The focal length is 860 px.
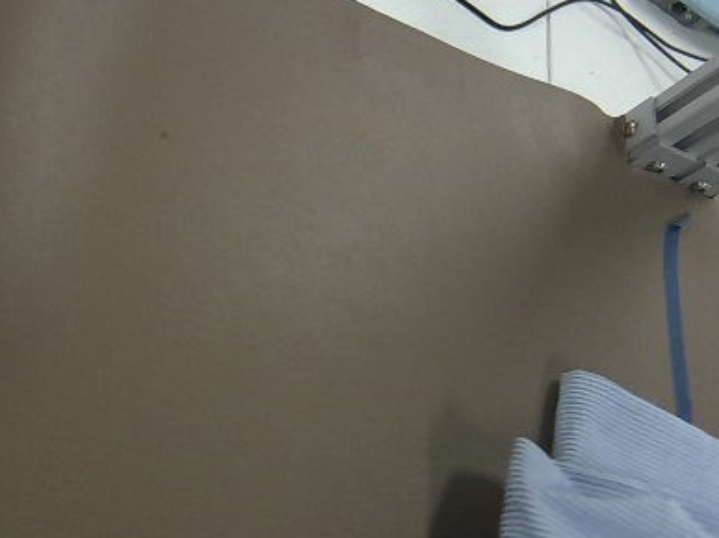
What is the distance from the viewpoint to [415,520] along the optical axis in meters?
0.336

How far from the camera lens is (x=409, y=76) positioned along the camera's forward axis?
42.9 cm

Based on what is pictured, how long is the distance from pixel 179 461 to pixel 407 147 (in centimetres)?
18.8

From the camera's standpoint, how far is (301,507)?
316mm

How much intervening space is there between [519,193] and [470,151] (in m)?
0.033

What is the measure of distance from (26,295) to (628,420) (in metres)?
0.267

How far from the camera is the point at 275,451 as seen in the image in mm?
320

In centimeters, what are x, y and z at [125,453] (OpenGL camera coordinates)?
(-8.0, -6.3, -29.3)

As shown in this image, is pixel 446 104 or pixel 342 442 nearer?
pixel 342 442

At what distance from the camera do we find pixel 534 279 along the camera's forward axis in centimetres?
41.9

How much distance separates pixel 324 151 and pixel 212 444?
14.4 cm

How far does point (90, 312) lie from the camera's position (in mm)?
305

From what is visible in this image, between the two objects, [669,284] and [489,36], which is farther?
[489,36]

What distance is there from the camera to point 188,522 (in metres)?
0.294

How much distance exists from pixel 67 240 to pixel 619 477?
25.4 centimetres

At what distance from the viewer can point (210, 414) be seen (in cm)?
31.3

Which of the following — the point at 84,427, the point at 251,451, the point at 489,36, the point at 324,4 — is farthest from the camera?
the point at 489,36

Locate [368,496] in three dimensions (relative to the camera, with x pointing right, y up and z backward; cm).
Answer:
(0.3, -8.6, -33.1)

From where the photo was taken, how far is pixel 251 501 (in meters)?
0.308

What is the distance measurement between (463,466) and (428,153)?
14.9 cm

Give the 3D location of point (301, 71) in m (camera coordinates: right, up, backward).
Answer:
(-0.027, 0.092, -0.397)

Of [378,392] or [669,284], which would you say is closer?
[378,392]

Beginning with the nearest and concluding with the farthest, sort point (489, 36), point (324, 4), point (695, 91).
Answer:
point (324, 4) < point (695, 91) < point (489, 36)
